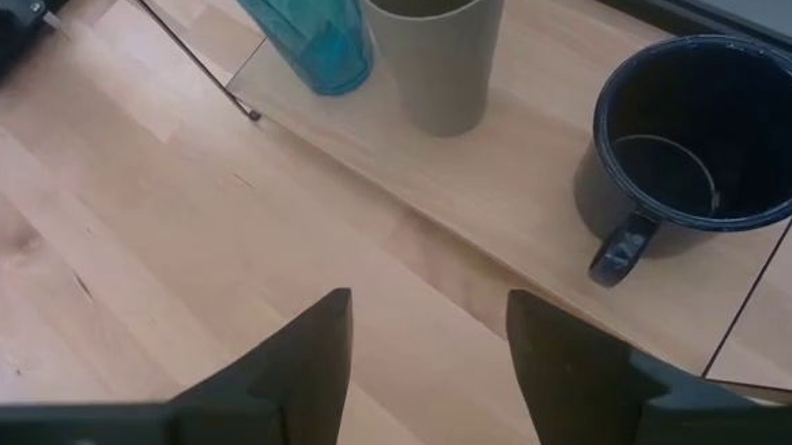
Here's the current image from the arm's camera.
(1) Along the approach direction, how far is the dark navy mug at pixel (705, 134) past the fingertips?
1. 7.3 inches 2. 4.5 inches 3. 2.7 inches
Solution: 1
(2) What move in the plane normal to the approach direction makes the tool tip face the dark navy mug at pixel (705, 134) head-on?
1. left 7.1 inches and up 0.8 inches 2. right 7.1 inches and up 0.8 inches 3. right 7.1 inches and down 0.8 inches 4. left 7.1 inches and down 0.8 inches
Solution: 2
